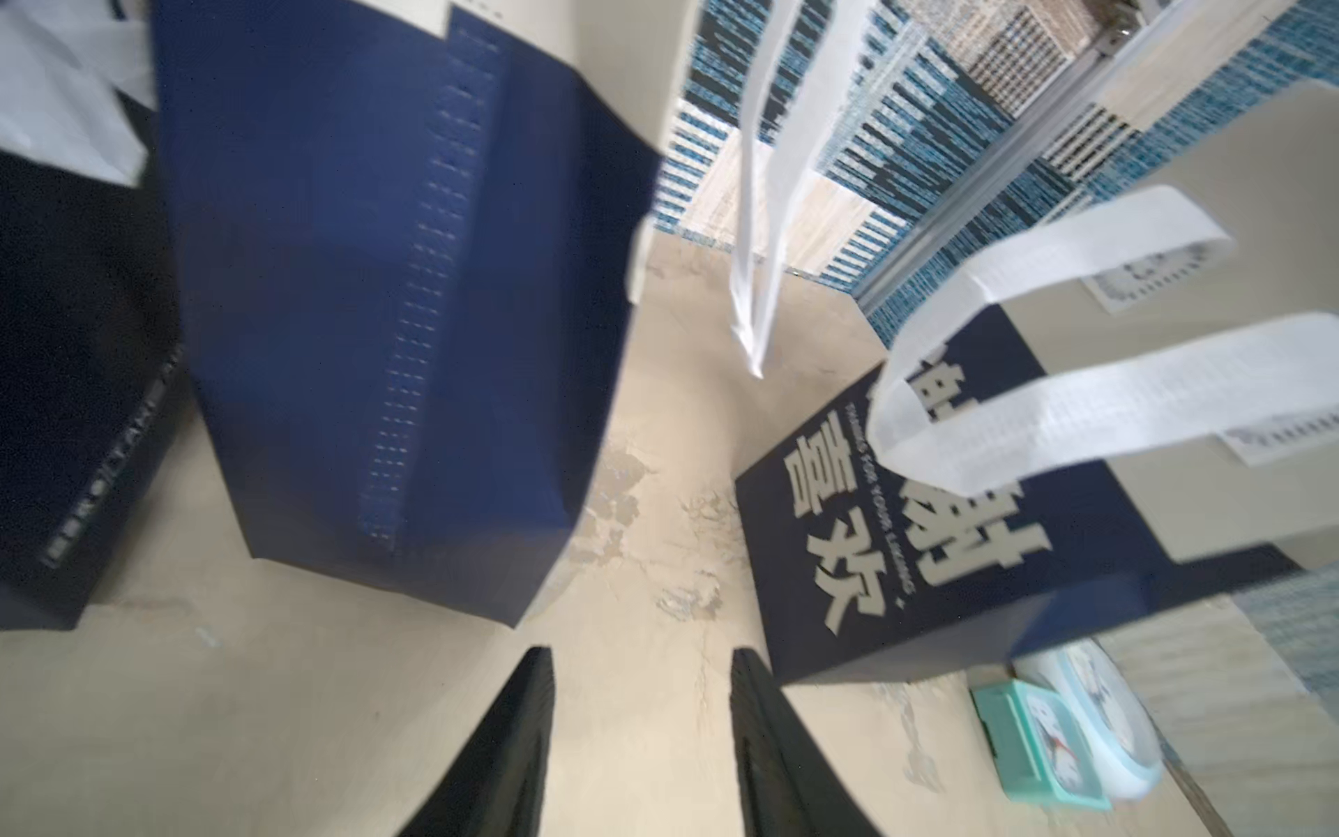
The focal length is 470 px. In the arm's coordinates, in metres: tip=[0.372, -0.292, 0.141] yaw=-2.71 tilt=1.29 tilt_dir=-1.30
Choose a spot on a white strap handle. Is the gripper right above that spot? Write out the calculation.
White strap handle: pixel (1160, 402)
Where the gripper would land: (484, 773)
Error right in the image ≈ 0.106 m
Error up in the image ≈ 0.054 m
Image right, in the arm's axes = (cos(yaw), sin(yaw)) = (cos(-2.71), sin(-2.71)) = (-0.908, -0.418)
Image up, in the arm's axes = (-sin(yaw), cos(yaw)) = (0.418, -0.908)
Move = error right × image right + error up × image up = 0.106 × (-0.908, -0.418) + 0.054 × (0.418, -0.908) = (-0.074, -0.093) m
Target = tip + move = (0.372, -0.292) + (-0.074, -0.093) = (0.298, -0.385) m
Length of the move = √((-0.074)² + (-0.093)²) = 0.119 m
Lined up (within 0.02 m)? 0.119 ≥ 0.02, so no
